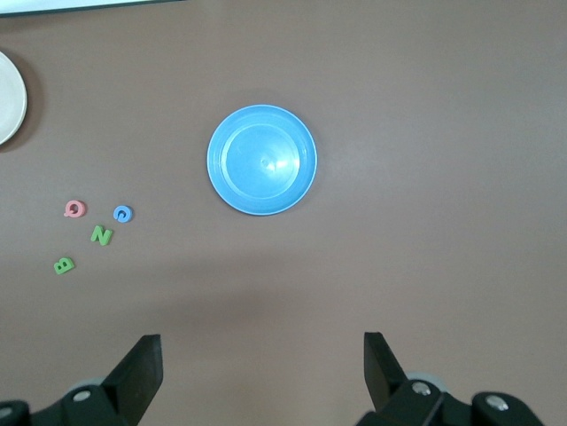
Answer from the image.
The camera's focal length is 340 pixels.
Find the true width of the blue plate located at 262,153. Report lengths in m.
The true width of the blue plate located at 262,153 is 0.197 m.
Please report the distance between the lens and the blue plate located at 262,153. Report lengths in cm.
The depth of the blue plate located at 262,153 is 63.3 cm.
